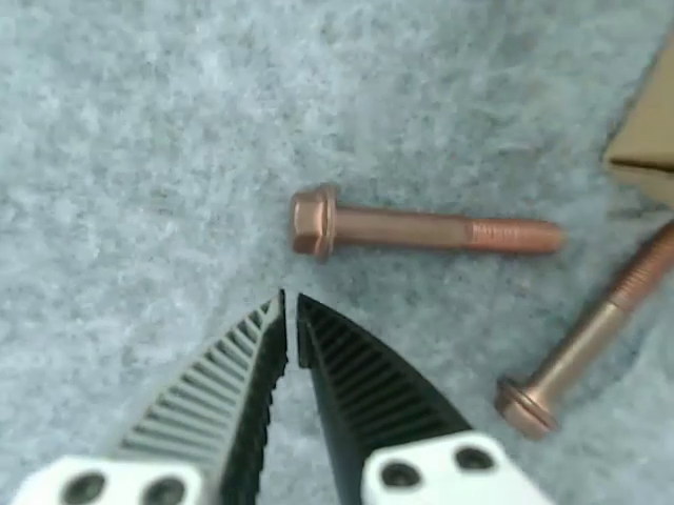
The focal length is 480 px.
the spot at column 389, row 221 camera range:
5 in.
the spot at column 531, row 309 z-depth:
6 in.
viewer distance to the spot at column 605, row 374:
6 in.
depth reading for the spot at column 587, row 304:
6 in.
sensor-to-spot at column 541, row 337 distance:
6 in.
